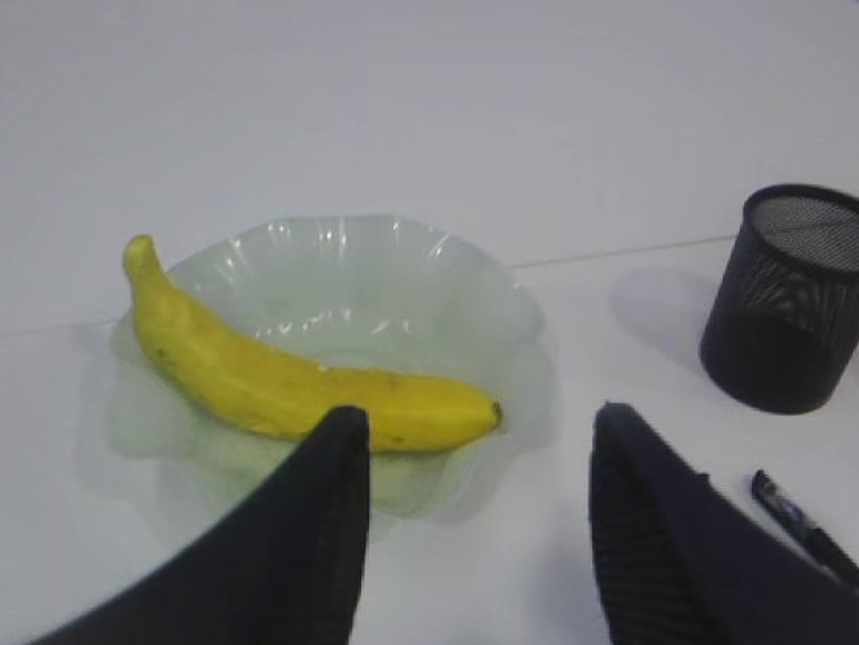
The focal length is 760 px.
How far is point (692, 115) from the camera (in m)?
0.729
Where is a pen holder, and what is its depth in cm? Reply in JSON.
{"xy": [800, 301], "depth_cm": 39.5}
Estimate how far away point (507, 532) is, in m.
0.367
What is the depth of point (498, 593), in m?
0.343
